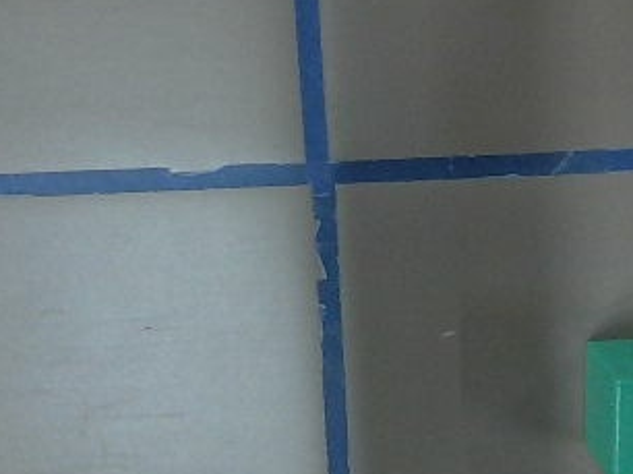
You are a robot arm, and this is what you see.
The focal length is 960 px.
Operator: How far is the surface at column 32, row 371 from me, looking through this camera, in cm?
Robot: ~42.9 cm.
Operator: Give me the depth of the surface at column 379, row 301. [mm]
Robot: ~417 mm.
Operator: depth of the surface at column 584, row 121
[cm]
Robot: ~39.6 cm.
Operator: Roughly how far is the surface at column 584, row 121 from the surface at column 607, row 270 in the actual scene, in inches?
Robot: ~2.6 in.
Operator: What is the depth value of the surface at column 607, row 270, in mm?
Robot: ~410 mm.
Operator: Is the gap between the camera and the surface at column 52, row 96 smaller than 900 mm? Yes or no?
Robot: Yes.
